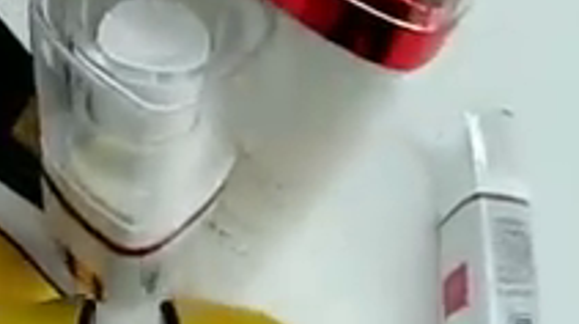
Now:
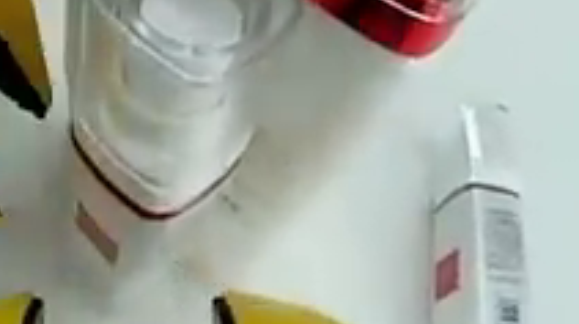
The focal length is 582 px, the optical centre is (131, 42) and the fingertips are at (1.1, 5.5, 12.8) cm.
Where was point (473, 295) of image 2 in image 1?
[483, 310]
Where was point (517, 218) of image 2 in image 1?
[526, 227]
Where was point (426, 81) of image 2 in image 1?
[423, 89]
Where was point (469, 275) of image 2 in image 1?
[478, 290]
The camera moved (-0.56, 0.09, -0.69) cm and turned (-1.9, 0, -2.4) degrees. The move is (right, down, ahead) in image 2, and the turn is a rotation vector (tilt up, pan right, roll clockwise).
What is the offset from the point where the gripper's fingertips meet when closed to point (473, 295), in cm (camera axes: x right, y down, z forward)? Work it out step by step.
In image 1: (483, 310)
Lens distortion: too large to triangulate
Depth by eye ≈ 14.7 cm
Right of the camera ≈ 10.7 cm
Down from the camera ≈ 8.0 cm
From the fingertips = (right, down, depth) − fingertips = (10.7, 8.0, 14.7) − (1.1, 5.5, 12.8) = (9.6, 2.5, 1.9) cm
Would the fingertips close on that exact spot? no
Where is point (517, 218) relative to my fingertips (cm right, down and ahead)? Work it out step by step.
In image 1: (526, 227)
Lens distortion: too large to triangulate
Depth by eye ≈ 16.2 cm
Right of the camera ≈ 13.3 cm
Down from the camera ≈ 6.1 cm
From the fingertips = (right, down, depth) − fingertips = (13.3, 6.1, 16.2) − (1.1, 5.5, 12.8) = (12.2, 0.6, 3.4) cm
Would the fingertips close on that exact spot? no
